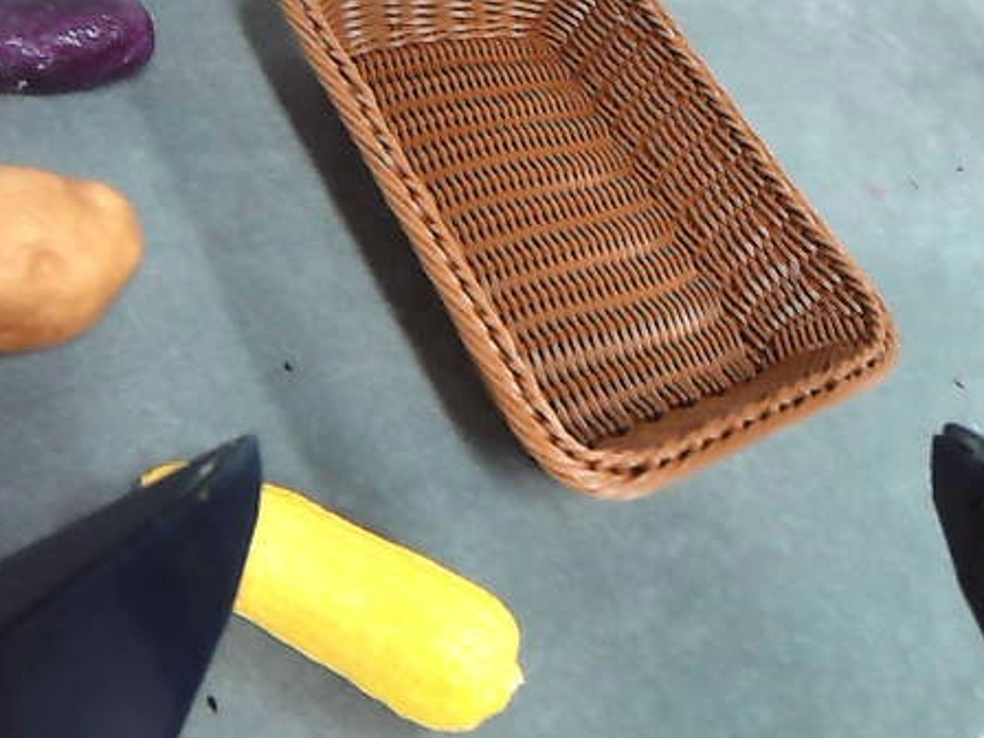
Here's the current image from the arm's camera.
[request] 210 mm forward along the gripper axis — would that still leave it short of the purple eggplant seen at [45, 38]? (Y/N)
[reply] Y
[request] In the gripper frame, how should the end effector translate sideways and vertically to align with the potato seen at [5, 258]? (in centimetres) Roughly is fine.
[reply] 19 cm to the left; 4 cm down
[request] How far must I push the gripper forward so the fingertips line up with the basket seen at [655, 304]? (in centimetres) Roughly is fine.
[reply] 33 cm
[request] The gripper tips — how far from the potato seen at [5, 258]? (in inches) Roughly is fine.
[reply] 10 in
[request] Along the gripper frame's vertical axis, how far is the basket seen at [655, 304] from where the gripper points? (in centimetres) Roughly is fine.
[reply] 11 cm down
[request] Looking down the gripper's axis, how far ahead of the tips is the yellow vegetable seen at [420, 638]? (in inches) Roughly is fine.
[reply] 6 in
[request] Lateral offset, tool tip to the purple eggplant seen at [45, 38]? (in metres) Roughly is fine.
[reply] 0.22 m to the left
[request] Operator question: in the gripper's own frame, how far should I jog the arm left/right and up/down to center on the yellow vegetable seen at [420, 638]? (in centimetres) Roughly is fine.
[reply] 6 cm to the left; 14 cm down
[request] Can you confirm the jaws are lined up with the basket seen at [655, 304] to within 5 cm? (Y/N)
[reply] N
